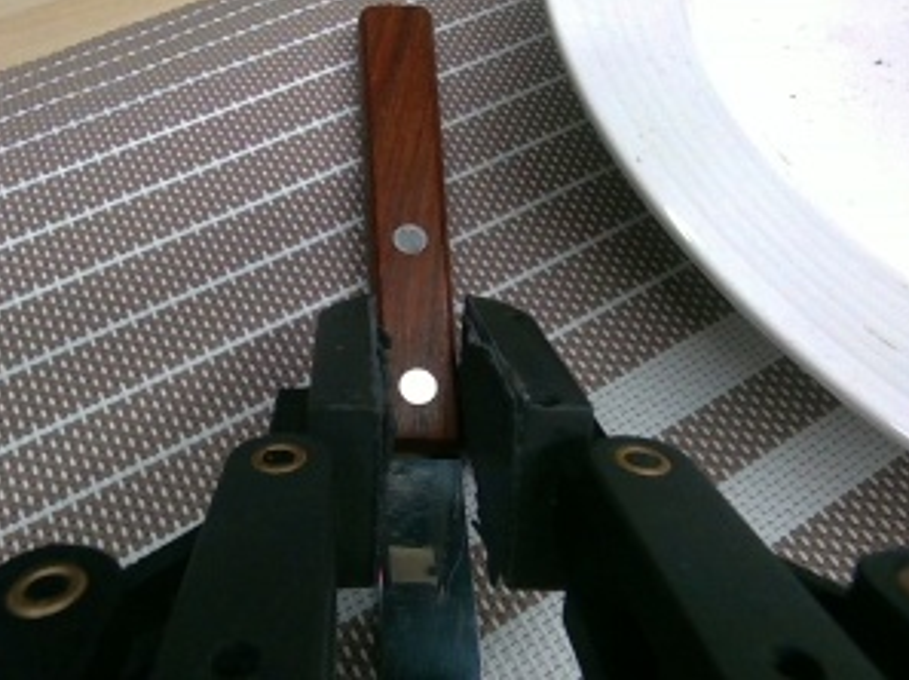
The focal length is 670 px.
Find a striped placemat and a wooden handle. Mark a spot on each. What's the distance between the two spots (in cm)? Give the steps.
Striped placemat: at (65, 240), depth ≈ 12.4 cm
Wooden handle: at (399, 65), depth ≈ 12.1 cm
Difference across the image ≈ 7.0 cm
Depth difference = 12.4 - 12.1 = 0.3 cm
Total distance = sqrt(difference across the image^2 + depth difference^2) = sqrt(7.0^2 + 0.3^2) = 7.0 cm
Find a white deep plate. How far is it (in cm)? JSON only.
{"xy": [791, 68], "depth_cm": 13.8}
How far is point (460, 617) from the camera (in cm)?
8.0
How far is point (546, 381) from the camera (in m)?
0.076
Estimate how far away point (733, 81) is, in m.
0.131
